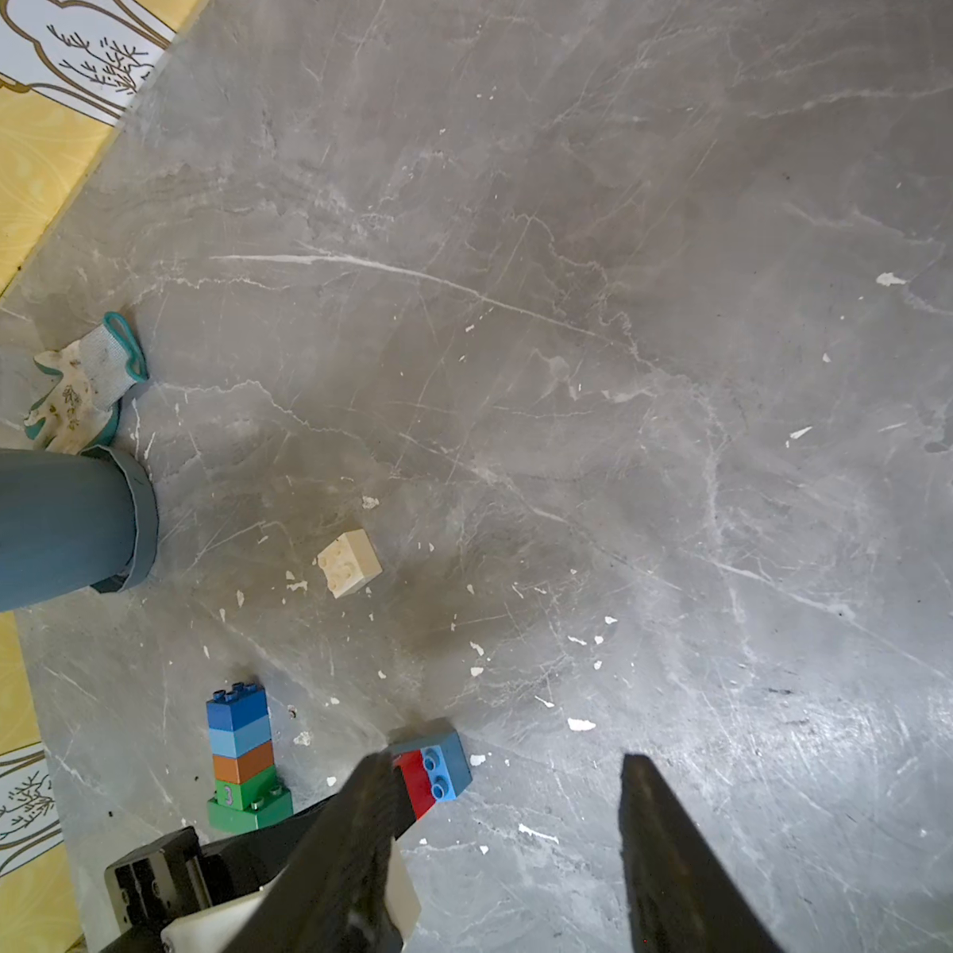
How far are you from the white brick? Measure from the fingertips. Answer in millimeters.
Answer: About 284 millimeters.
